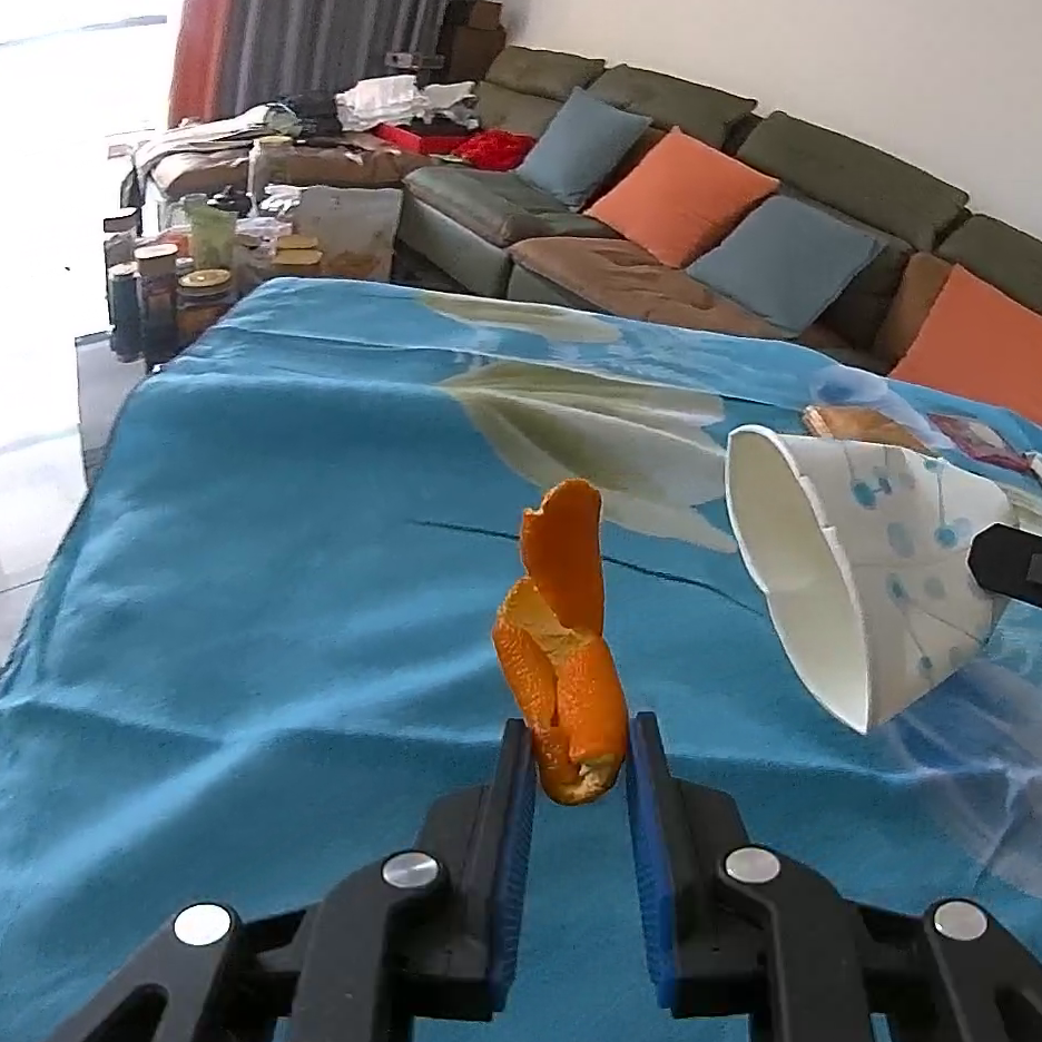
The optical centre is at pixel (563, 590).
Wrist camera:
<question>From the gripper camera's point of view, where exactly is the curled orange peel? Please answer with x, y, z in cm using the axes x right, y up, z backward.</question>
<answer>[-0.4, -2.1, -14.2]</answer>
